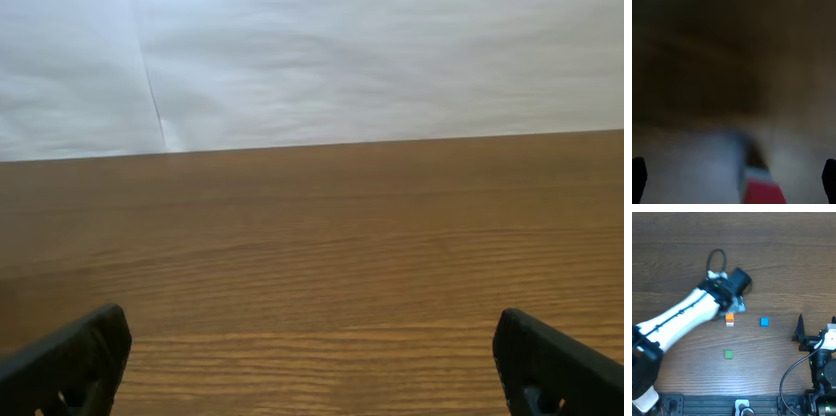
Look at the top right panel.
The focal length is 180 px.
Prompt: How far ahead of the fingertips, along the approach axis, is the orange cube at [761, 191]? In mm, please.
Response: 16 millimetres

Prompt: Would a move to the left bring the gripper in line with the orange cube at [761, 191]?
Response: no

